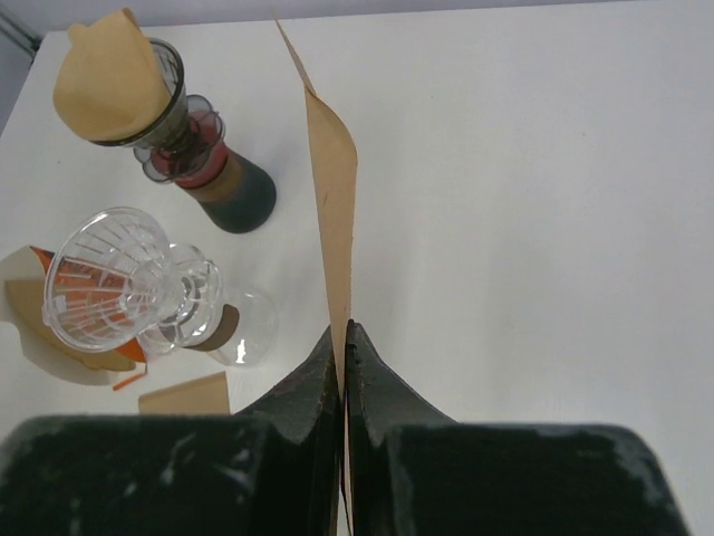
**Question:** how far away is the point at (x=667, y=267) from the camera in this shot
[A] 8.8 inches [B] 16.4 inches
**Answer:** [B] 16.4 inches

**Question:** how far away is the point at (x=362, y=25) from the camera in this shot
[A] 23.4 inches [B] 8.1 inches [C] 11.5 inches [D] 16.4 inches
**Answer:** [A] 23.4 inches

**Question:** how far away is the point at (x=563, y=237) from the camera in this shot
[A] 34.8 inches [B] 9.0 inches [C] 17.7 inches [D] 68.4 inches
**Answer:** [C] 17.7 inches

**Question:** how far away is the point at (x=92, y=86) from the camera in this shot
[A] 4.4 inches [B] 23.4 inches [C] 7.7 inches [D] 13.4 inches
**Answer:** [D] 13.4 inches

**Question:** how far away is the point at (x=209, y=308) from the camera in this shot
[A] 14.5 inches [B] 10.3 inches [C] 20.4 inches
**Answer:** [A] 14.5 inches

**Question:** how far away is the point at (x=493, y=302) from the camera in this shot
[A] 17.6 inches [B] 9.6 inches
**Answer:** [A] 17.6 inches

